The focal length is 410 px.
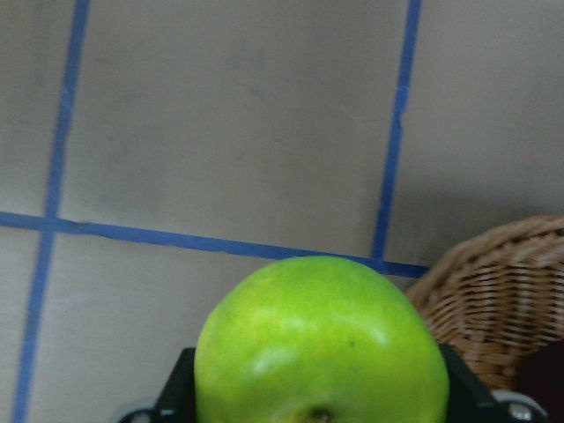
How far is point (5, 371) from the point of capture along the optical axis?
0.291m

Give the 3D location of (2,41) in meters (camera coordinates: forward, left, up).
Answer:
(0.285, 0.197, 0.119)

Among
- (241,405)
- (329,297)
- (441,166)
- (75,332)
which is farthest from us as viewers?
(441,166)

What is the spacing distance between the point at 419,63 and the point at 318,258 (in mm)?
218

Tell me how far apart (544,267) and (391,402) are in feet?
0.805

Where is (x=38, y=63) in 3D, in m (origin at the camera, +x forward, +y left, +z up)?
(0.287, 0.173, 0.105)

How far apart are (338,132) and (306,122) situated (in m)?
0.026

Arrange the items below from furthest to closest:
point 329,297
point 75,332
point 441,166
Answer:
point 441,166, point 75,332, point 329,297

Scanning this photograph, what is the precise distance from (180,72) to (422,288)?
0.726ft

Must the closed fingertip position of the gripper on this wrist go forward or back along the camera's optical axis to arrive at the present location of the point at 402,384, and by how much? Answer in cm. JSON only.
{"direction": "back", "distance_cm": 3.9}

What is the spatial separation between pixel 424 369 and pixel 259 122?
0.708 ft

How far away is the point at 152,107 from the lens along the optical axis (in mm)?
296

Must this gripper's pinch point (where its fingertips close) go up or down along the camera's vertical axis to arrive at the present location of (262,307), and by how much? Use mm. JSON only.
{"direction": "up", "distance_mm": 24}

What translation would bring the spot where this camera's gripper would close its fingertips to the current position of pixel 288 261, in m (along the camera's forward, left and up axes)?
(0.007, 0.010, 0.037)

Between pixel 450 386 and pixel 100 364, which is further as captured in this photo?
pixel 100 364

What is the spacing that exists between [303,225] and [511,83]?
0.199m

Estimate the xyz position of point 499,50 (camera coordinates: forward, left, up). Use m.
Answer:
(0.320, -0.169, 0.126)

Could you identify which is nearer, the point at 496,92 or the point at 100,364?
the point at 100,364

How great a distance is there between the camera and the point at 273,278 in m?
0.153

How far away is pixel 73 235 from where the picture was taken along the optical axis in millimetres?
293

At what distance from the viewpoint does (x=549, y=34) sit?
0.324 m

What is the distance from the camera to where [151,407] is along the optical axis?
0.108 meters

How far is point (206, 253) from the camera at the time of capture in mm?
302

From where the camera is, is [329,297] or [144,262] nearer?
[329,297]

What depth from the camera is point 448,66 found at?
0.316 meters

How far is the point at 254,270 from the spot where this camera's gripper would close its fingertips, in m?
0.151

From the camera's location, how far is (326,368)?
13.2cm
